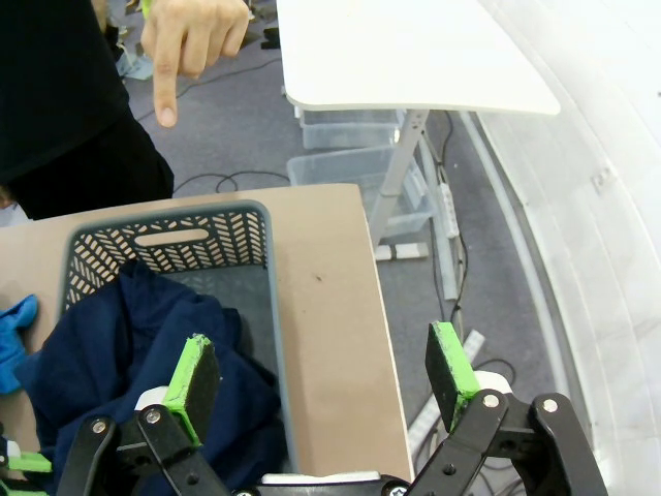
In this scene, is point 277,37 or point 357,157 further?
point 277,37

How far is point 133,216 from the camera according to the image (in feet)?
1.122

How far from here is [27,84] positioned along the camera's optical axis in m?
0.420

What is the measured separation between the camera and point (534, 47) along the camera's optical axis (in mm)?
1251

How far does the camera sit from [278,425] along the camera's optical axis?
347mm

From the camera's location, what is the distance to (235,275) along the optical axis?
0.451m

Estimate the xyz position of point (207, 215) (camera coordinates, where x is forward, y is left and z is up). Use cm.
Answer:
(35.6, 12.1, 4.1)

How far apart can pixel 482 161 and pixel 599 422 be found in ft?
4.392

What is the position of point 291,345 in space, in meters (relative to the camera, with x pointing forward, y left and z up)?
(0.420, 0.044, -0.100)

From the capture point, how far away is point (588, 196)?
1.154 metres

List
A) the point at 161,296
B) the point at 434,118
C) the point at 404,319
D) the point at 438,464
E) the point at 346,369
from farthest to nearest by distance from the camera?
the point at 434,118 → the point at 404,319 → the point at 346,369 → the point at 161,296 → the point at 438,464

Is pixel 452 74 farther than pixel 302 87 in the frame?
Yes

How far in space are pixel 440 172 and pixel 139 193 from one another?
4.445 feet

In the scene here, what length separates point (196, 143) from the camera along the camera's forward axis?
1692 mm

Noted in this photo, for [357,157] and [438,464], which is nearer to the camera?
[438,464]

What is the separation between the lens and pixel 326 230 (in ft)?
1.595

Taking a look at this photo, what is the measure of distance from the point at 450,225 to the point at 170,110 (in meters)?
1.415

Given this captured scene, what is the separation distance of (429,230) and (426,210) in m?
0.107

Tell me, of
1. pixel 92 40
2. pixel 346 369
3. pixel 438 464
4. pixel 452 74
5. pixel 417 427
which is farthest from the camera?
pixel 417 427

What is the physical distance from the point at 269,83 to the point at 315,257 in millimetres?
1772

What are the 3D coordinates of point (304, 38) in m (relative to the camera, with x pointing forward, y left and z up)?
(0.694, 0.055, 0.456)

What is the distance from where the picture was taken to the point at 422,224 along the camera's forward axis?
1510 mm

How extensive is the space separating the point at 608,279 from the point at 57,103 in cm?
162.0
